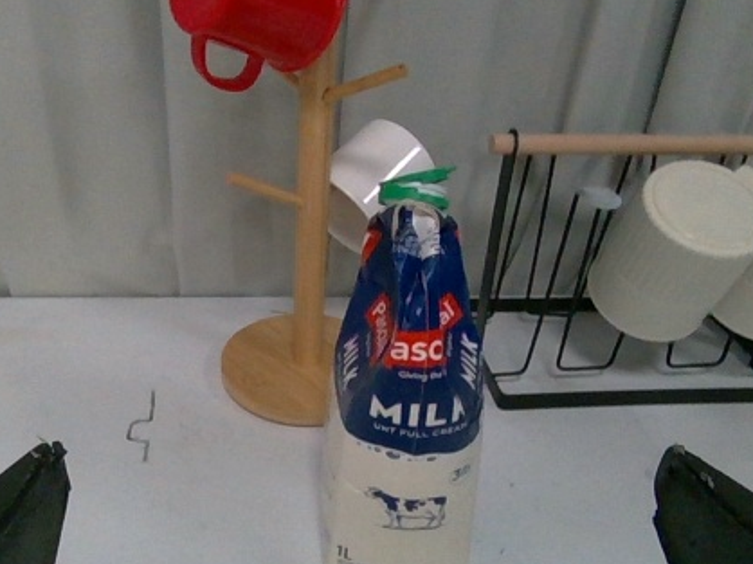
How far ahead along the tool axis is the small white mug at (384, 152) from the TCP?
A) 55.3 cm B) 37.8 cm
B) 37.8 cm
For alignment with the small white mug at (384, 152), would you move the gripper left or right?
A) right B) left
A) right
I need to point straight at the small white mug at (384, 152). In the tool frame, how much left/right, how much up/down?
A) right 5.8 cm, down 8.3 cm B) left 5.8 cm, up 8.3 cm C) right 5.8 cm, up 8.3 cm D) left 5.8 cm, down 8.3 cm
A) right 5.8 cm, down 8.3 cm
